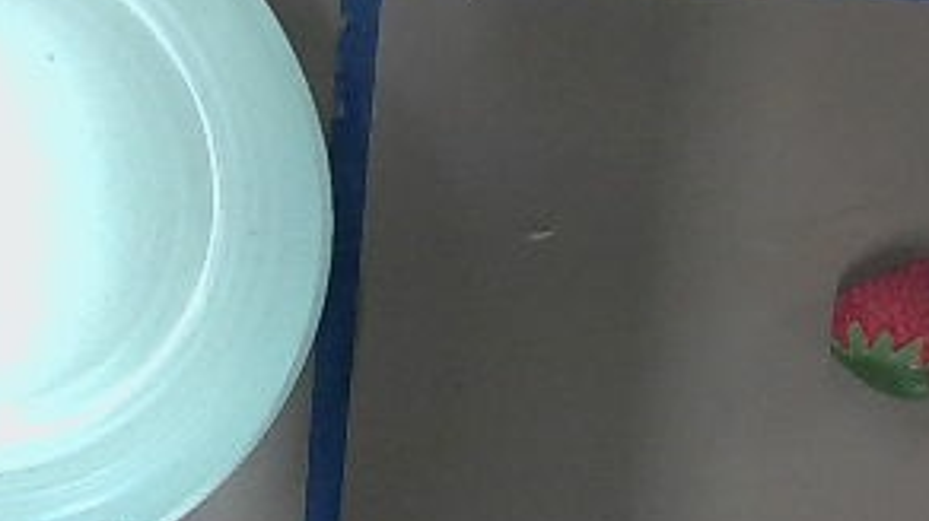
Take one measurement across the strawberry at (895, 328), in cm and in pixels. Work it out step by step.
Actual size ≈ 3.2 cm
Endpoints: (895, 268), (895, 395)
Size in pixels = 395 - 268 = 127 px
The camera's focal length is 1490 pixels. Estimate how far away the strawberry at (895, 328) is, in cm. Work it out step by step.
Depth = focal length × actual size / size in pixels = 1490 × 3.2 / 127 = 37.5 cm
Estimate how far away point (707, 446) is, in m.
0.40
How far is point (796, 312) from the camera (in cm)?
39.5
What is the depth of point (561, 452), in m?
0.40
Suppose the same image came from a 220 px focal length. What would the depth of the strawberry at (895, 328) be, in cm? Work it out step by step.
Depth = focal length × actual size / size in pixels = 220 × 3.2 / 127 = 5.5 cm
